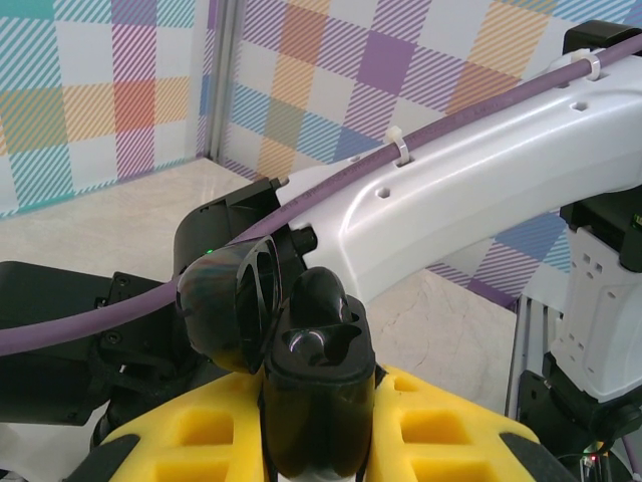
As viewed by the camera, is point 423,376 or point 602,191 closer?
point 602,191

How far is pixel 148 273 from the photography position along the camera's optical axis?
21.30 inches

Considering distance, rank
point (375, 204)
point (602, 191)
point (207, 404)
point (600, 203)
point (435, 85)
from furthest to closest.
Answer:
point (435, 85) → point (600, 203) → point (602, 191) → point (375, 204) → point (207, 404)

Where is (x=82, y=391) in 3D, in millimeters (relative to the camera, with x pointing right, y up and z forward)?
(-103, -66, 173)

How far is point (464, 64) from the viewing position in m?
0.644

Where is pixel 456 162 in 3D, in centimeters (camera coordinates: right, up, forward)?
(6.0, 3.4, 16.6)

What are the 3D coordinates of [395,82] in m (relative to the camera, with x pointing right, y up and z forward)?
(0.145, 0.287, 0.707)

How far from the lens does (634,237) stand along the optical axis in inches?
8.81

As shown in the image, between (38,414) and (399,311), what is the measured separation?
50.7 cm

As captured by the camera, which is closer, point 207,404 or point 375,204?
point 207,404

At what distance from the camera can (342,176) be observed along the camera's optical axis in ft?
0.559

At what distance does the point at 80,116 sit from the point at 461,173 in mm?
658

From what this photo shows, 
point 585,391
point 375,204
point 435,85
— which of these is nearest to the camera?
point 375,204

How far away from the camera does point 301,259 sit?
0.519 ft

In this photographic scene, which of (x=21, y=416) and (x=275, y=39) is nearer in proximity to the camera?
(x=21, y=416)

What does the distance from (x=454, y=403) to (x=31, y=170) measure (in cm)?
70.8

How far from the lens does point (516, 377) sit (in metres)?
0.552

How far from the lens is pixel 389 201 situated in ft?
0.533

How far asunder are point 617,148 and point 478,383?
428mm

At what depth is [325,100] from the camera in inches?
30.81

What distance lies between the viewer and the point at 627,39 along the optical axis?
19.0 centimetres

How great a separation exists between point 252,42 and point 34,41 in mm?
400

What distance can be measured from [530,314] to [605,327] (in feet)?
1.385
